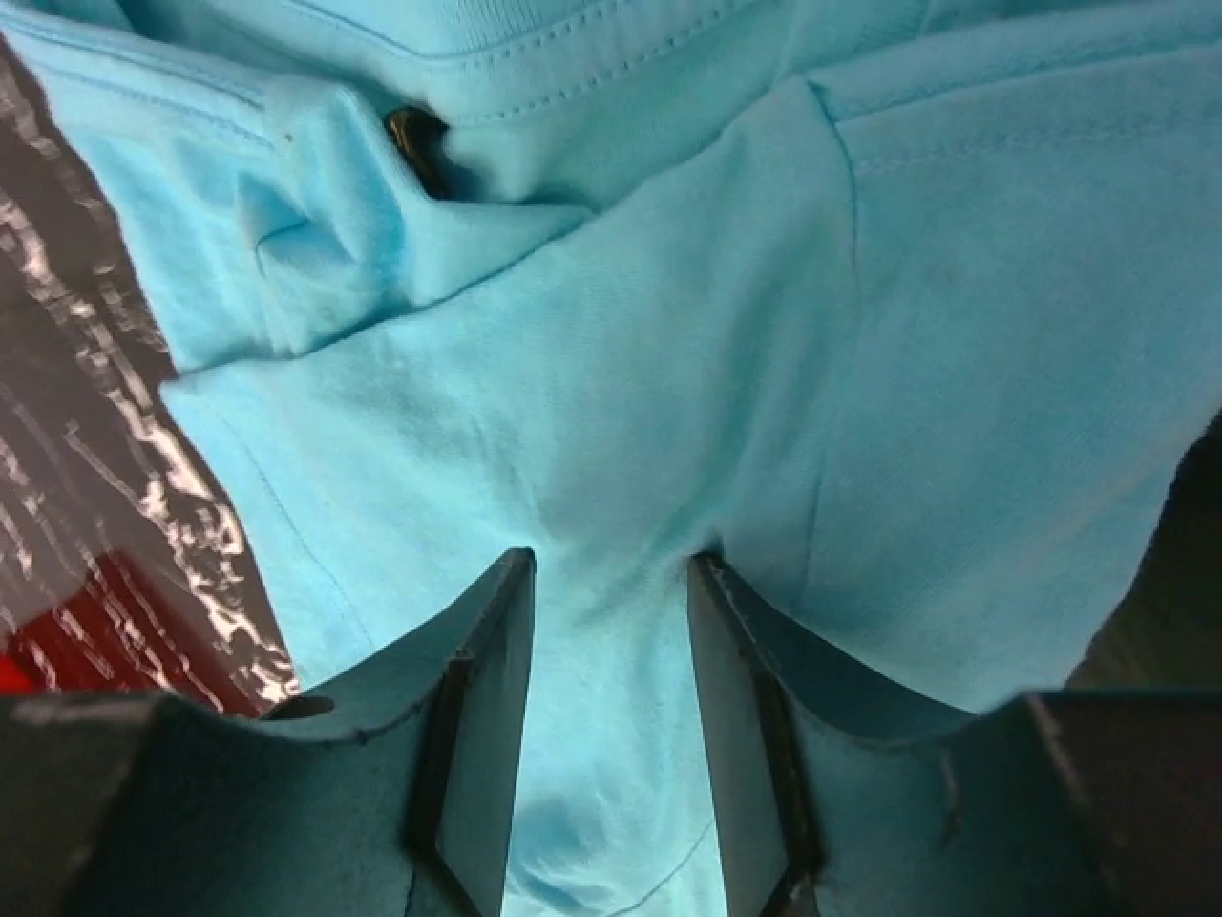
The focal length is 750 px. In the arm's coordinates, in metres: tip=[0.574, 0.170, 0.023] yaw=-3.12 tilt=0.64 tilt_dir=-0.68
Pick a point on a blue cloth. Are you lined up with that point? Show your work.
Blue cloth: at (825, 291)
Spot straight below the gripper: (609, 564)
Offset right in the picture: about 0.035 m
Offset up in the picture: about 0.057 m
Picture right, in the arm's axes = (cos(yaw), sin(yaw)) = (cos(-3.12), sin(-3.12)) = (-1.000, -0.022)
Picture up, in the arm's axes = (-sin(yaw), cos(yaw)) = (0.022, -1.000)
Move = offset right * picture right + offset up * picture up = 0.035 * (-1.000, -0.022) + 0.057 * (0.022, -1.000) = (-0.034, -0.058) m
Target = tip + move = (0.574, 0.170) + (-0.034, -0.058) = (0.540, 0.112) m
Length of the move = sqrt((-0.034)^2 + (-0.058)^2) = 0.067 m
Lined up (within 0.02 m)? 0.067 >= 0.02, so no
